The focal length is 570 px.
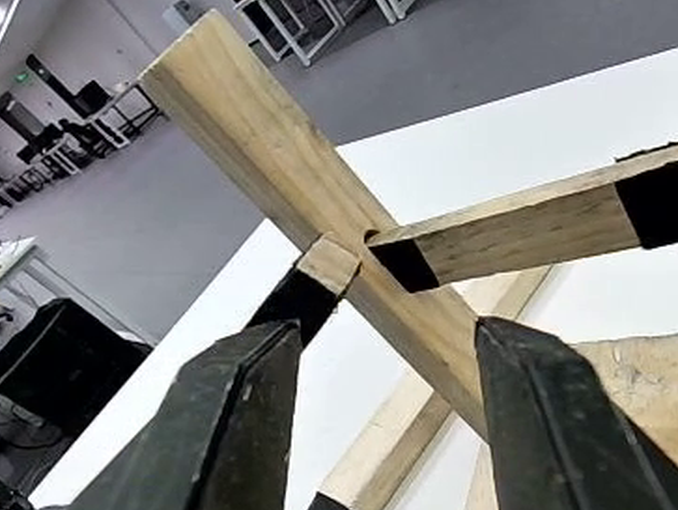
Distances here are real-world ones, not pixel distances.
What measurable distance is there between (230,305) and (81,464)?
0.737ft

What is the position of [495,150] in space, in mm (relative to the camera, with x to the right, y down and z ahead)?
(141, -93, 505)

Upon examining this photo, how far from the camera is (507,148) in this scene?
0.495 m

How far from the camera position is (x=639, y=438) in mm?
61

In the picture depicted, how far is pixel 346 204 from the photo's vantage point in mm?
212

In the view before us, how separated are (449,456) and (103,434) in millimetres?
463

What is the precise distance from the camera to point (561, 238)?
0.559 feet

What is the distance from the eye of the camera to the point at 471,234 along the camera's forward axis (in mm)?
187

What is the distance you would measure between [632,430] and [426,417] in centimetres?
25.5

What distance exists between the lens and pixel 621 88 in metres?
0.443

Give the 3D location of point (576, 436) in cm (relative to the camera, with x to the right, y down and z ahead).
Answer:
(2.7, 2.0, 6.0)

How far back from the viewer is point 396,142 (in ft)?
2.198

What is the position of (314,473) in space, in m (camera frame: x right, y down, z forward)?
(-0.016, 0.142, 0.361)

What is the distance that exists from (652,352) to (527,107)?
34.1 centimetres

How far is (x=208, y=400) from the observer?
0.070 meters

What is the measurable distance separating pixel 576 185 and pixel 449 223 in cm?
4.5

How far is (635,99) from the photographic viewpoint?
0.420 meters
